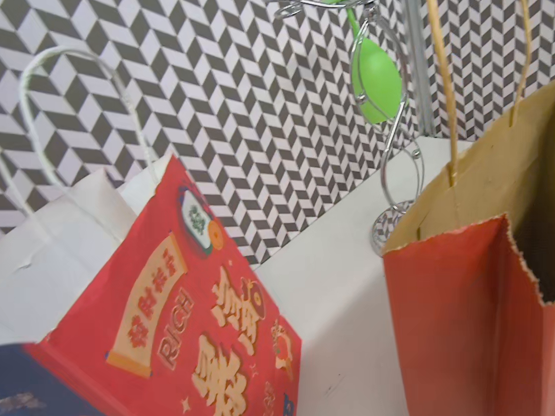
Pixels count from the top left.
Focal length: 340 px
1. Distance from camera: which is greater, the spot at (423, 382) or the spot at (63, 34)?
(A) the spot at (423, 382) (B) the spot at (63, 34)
B
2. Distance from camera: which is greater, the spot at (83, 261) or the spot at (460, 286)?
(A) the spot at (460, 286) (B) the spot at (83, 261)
B
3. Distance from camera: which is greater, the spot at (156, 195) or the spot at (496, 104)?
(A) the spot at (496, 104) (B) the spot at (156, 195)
A
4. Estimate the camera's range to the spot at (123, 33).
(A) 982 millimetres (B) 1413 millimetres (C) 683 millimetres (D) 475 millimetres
D
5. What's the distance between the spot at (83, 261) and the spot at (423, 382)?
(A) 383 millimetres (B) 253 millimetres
B
